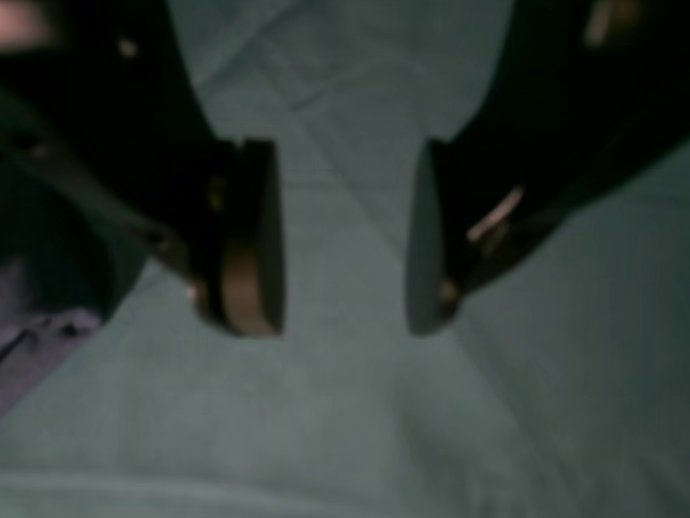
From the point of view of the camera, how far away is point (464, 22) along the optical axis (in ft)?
0.70

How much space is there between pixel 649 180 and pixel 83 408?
30.9cm

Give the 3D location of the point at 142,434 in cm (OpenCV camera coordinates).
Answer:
(-11.3, 9.8, 26.0)

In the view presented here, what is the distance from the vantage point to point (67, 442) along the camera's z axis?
268 mm

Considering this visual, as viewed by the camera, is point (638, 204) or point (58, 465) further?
point (58, 465)

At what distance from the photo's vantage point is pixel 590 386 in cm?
22.0

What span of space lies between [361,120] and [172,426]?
0.640 feet

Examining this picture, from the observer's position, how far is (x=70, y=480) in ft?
0.88

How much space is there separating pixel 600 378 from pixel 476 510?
8.8cm

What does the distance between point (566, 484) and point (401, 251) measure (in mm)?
132

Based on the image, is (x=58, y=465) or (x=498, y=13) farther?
(x=58, y=465)

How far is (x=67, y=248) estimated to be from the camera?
236mm

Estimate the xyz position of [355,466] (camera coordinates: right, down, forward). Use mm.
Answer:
(6, 109, 241)

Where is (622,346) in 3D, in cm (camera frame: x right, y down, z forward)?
(12.6, 4.0, 21.6)

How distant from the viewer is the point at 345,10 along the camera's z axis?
22.3cm

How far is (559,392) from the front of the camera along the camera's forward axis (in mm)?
222

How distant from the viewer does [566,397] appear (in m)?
0.22

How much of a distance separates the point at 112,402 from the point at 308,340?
4.66 inches

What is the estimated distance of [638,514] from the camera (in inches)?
8.69

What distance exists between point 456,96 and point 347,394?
0.16m
